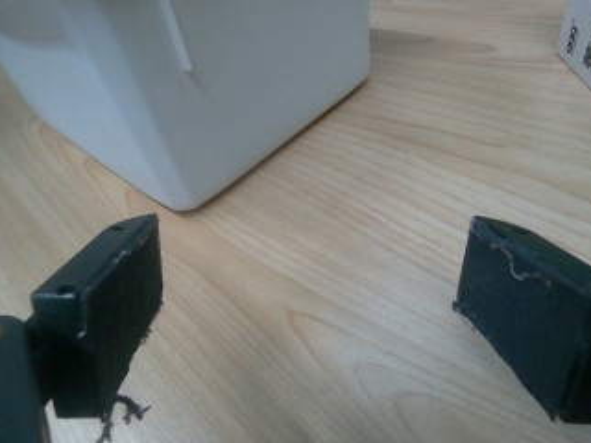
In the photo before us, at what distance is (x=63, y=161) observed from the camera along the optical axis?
0.26 meters

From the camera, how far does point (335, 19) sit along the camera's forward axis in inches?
8.27

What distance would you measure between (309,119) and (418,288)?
0.12 m

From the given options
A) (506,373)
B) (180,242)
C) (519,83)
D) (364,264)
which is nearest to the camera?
(506,373)

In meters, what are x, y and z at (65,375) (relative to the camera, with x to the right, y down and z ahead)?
(-0.038, 0.025, 0.064)

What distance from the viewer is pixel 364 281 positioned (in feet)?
0.50

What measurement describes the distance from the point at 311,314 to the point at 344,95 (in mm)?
151

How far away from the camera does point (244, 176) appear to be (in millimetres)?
212

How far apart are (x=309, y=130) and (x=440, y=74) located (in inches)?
3.58

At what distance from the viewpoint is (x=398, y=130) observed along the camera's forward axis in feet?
0.71

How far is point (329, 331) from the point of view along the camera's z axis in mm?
142

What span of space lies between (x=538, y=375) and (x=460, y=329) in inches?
2.31

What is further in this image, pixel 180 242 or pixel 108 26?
pixel 180 242

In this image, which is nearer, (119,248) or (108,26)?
(119,248)

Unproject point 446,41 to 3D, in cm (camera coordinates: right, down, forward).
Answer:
(10.3, -12.4, 28.1)

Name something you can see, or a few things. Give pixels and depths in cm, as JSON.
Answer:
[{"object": "box", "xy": [250, 83], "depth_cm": 18.0}]

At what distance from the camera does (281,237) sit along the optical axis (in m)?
0.18

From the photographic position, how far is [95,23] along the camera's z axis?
0.418 feet
